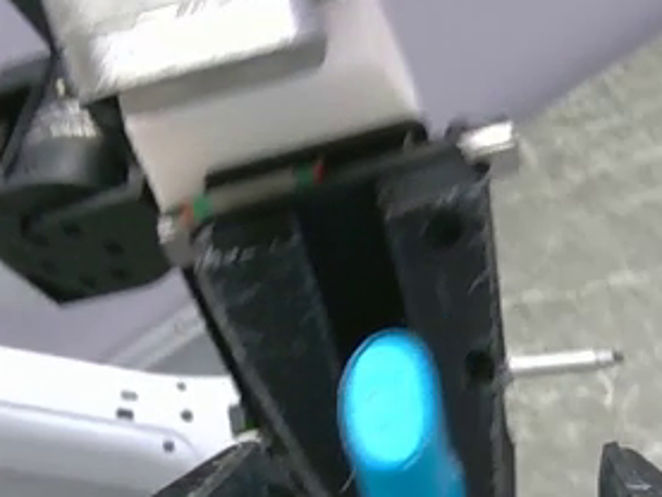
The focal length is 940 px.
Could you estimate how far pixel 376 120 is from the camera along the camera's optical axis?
0.676 ft

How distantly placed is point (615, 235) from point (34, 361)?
0.385 meters

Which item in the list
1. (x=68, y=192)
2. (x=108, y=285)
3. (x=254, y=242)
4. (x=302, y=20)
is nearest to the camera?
(x=302, y=20)

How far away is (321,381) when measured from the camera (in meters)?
0.200

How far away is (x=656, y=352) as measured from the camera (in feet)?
1.877

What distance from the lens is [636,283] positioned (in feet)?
2.002

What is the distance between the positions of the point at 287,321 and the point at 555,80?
0.632 meters

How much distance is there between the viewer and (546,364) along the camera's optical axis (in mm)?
602

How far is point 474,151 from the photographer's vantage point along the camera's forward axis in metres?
0.203

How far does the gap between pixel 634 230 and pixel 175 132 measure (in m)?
0.499

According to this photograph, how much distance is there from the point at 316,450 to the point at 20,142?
167 mm

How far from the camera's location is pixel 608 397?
1.869 ft

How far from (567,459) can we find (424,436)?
1.453 feet

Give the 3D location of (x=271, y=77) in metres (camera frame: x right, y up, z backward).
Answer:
(-0.011, 0.032, -0.184)

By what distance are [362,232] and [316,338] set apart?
25mm

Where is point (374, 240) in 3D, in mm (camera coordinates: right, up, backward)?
(10, 2, -206)

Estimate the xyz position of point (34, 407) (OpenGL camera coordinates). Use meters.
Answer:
(-0.139, -0.076, -0.462)

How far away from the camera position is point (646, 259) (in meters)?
0.619

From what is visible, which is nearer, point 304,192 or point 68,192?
point 304,192

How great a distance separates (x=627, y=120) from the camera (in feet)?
2.312

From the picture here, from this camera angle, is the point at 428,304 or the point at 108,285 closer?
the point at 428,304

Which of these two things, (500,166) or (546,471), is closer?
(500,166)

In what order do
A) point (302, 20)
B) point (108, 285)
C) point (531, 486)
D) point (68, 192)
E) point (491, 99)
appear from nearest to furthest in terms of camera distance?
point (302, 20)
point (68, 192)
point (108, 285)
point (531, 486)
point (491, 99)
